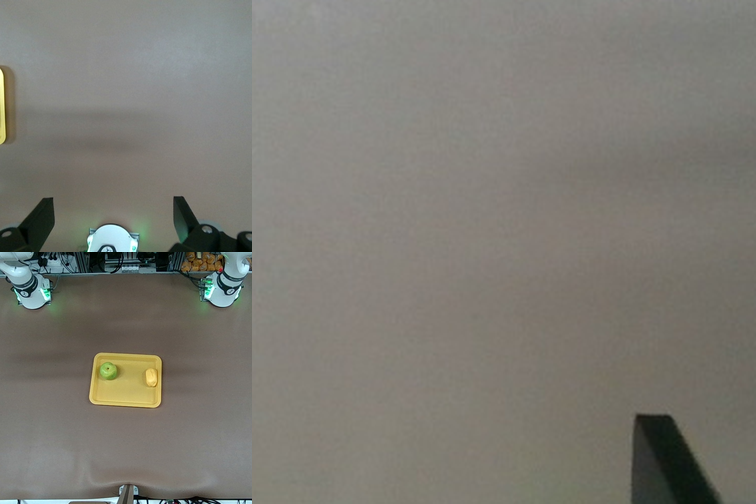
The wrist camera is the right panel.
From where the picture was taken, the spot at pixel (694, 374) is about 67.2 cm away.
When the spot at pixel (435, 23) and the spot at pixel (431, 374) are compared by distance to the camera, the closer is the spot at pixel (435, 23).
The camera's distance to the spot at pixel (594, 37) comes out to 57.7 cm.
The estimated depth of the spot at pixel (311, 66) from the camera is 57.5 cm.
